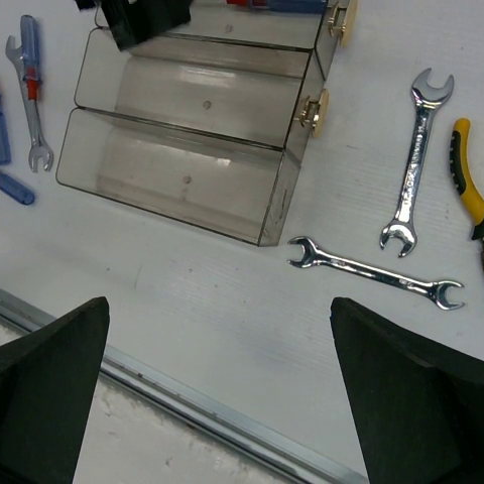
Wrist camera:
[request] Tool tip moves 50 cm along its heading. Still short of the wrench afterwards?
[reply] No
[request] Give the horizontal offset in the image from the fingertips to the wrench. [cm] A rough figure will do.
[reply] 23 cm to the left
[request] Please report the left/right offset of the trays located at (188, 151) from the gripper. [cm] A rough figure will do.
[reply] 3 cm to the left
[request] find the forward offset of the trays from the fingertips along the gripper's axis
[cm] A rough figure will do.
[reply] 26 cm
